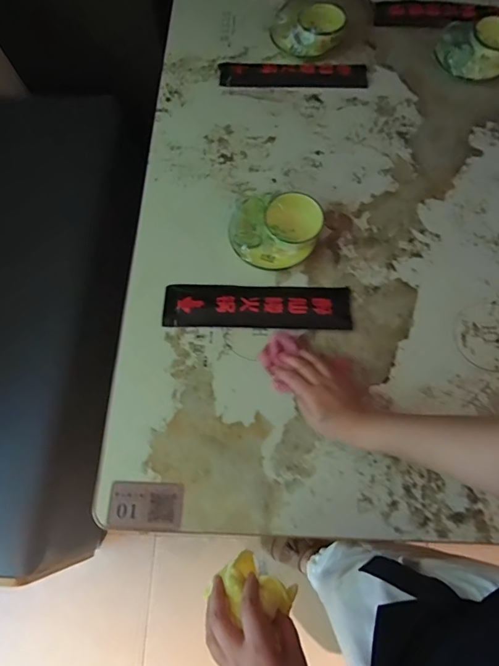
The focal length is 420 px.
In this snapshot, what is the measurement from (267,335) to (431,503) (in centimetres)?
33.1

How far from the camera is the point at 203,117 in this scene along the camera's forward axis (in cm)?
82.7

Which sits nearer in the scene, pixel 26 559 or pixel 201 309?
pixel 201 309

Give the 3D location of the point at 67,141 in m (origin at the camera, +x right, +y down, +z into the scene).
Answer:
(-0.609, -0.643, 1.403)

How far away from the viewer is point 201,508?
1.884 ft

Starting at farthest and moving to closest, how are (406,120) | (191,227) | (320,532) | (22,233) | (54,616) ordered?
(22,233)
(54,616)
(406,120)
(191,227)
(320,532)

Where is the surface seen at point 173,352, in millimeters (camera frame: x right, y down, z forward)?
(-119, 30, 653)

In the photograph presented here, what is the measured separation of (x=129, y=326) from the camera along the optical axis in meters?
0.662

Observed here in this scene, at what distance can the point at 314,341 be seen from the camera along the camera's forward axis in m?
0.657

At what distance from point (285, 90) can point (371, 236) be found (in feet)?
1.223

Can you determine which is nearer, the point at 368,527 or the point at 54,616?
the point at 368,527

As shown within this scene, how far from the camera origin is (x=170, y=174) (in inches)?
30.43

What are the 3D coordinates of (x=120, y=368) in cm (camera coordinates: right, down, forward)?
(-19.7, 5.4, 63.8)

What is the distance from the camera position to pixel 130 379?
63.4 centimetres

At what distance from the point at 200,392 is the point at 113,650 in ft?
3.496

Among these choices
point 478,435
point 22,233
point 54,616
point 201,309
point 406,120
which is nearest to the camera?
point 478,435

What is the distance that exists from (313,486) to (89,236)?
4.125 ft

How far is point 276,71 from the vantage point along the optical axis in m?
0.836

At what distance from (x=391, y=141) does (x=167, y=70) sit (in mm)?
477

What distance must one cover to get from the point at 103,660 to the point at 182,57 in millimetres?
1585

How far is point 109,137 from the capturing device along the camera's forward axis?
4.617ft

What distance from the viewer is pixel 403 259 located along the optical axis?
0.710 metres

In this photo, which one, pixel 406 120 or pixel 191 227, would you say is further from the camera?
pixel 406 120
